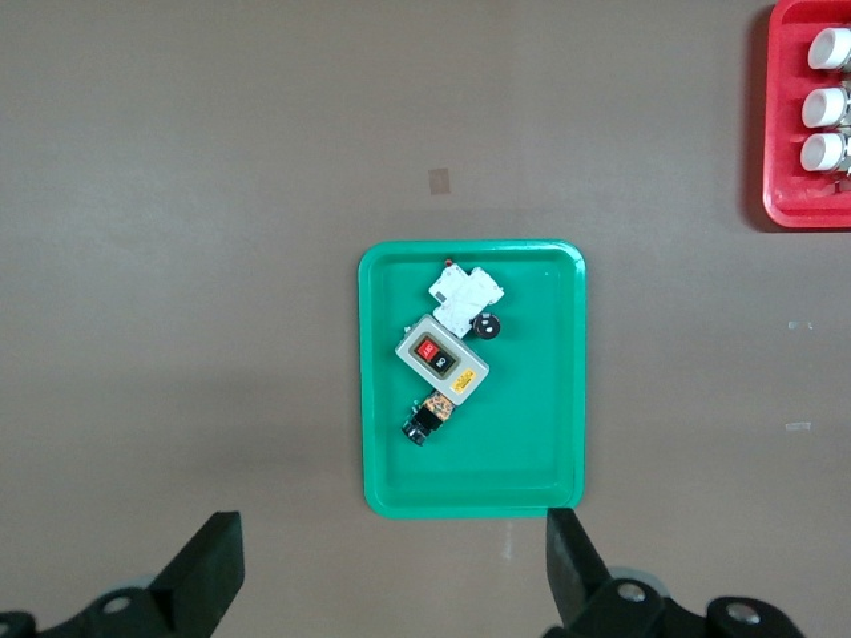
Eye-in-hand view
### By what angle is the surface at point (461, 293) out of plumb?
87°

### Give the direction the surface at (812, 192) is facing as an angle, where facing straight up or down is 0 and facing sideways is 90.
3°

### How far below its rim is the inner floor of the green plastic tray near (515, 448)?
2.6 centimeters

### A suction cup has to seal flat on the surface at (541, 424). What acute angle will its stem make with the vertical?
1°

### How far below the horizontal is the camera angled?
86°

